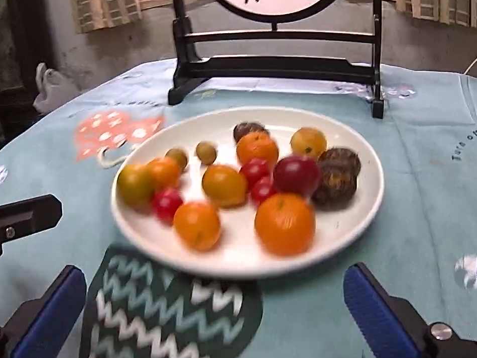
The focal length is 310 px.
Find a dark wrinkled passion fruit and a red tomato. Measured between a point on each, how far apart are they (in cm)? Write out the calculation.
Dark wrinkled passion fruit: pixel (336, 189), depth ≈ 24.5 cm
Red tomato: pixel (166, 201), depth ≈ 26.1 cm
Gap across the image ≈ 14.4 cm
Depth gap = 26.1 - 24.5 = 1.6 cm
Total distance = √(gap across the image² + depth gap²) = √(14.4² + 1.6²) = 14.5 cm
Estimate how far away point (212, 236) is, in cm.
22.8
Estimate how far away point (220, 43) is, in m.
1.14
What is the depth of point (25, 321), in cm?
6.9
